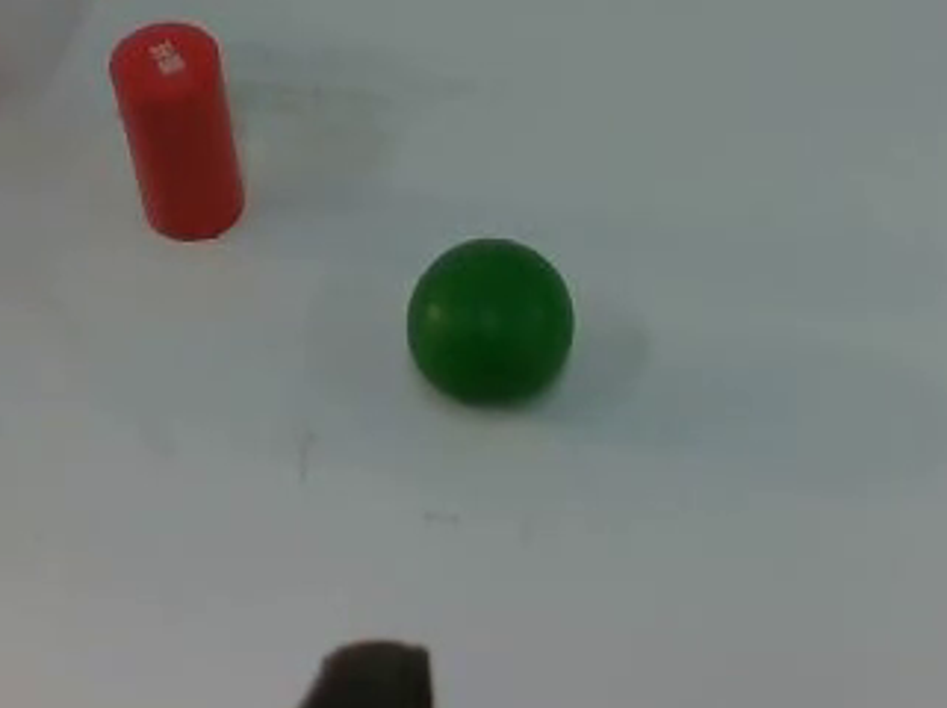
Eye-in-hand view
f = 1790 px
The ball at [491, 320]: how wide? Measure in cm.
4.2 cm
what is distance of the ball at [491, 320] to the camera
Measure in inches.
17.8 in
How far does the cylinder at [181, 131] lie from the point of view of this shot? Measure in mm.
477 mm
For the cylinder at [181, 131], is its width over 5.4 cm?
No
